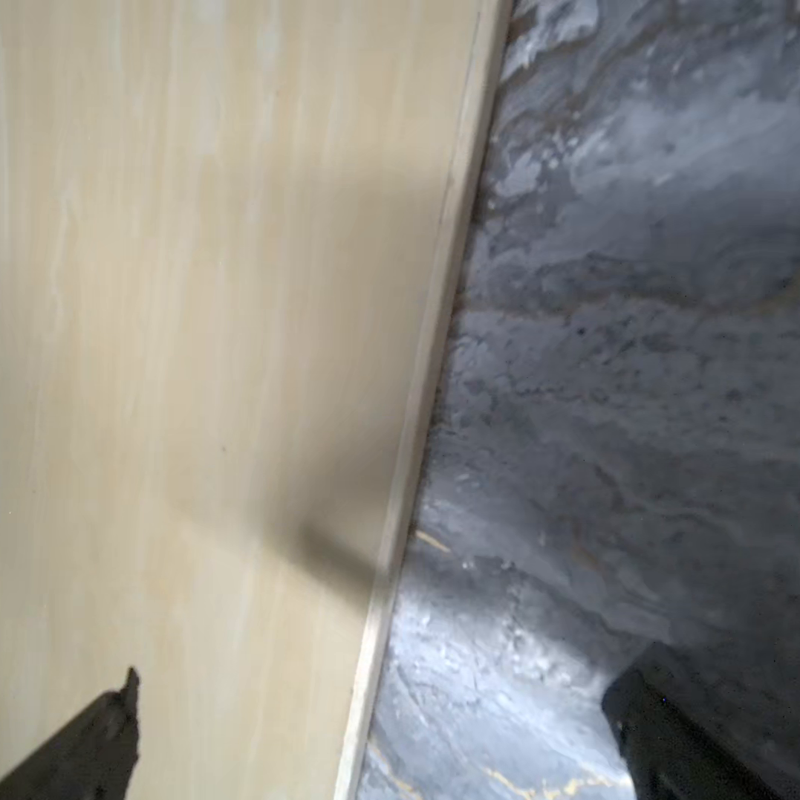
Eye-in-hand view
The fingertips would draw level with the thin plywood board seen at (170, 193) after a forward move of 3.4 in.
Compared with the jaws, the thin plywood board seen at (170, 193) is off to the left.
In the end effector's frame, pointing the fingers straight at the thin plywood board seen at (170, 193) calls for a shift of 2.3 in left and 3.2 in up.
